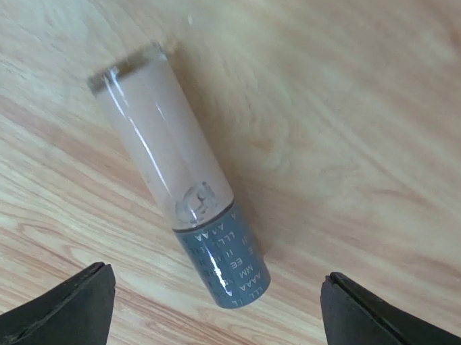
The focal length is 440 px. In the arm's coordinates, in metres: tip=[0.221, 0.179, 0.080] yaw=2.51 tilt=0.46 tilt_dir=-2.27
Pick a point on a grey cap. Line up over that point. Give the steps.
Grey cap: pixel (224, 258)
Spot straight below the gripper: (216, 232)
Error right in the picture ~ 0.003 m
Error up in the picture ~ -0.013 m
Picture right, in the arm's axes = (cos(yaw), sin(yaw)) = (cos(2.51), sin(2.51)) = (-0.807, 0.590)
Picture up, in the arm's axes = (-sin(yaw), cos(yaw)) = (-0.590, -0.807)
Move = error right * picture right + error up * picture up = 0.003 * (-0.807, 0.590) + (-0.013) * (-0.590, -0.807) = (0.005, 0.012) m
New position = tip + move = (0.221, 0.179) + (0.005, 0.012) = (0.226, 0.191) m
Length of the move = sqrt(0.005**2 + 0.012**2) = 0.013 m
Lined up before moving (within 0.02 m)? 0.013 < 0.02, so yes
